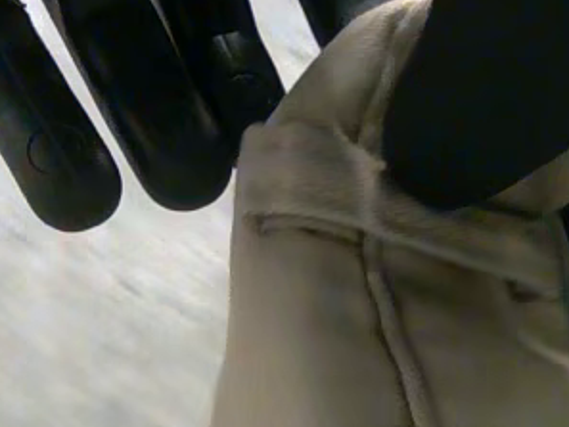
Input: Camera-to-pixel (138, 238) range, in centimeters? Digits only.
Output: 70.6
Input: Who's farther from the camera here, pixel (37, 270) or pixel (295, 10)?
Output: pixel (295, 10)
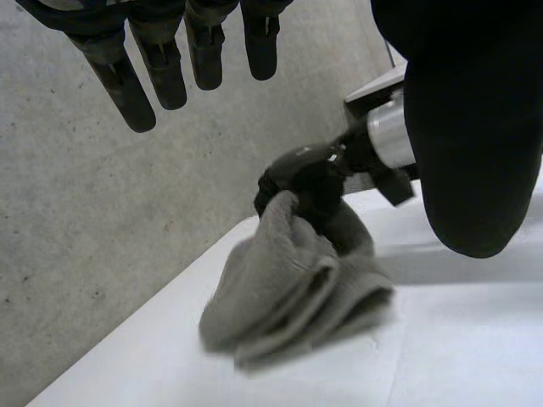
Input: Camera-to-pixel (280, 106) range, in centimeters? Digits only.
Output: 121.7
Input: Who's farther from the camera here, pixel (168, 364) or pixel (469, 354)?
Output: pixel (168, 364)
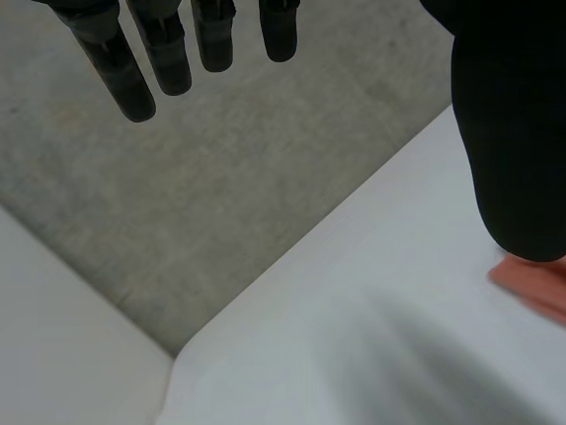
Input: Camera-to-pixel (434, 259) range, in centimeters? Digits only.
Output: 36.9
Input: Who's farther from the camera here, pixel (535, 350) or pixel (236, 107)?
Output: pixel (236, 107)
